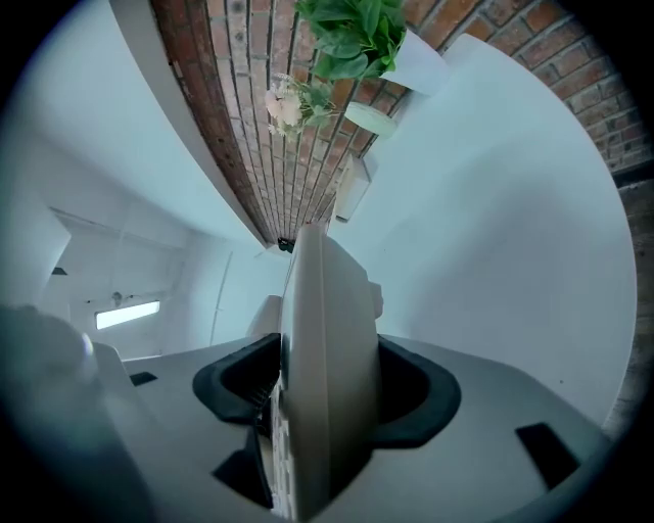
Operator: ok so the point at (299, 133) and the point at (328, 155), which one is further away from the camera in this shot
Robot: the point at (328, 155)
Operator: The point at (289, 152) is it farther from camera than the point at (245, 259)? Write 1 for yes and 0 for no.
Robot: 0
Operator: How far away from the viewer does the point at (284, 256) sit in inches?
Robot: 121.1 inches
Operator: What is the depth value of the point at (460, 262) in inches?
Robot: 4.7 inches
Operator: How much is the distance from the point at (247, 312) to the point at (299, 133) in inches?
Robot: 121.1 inches
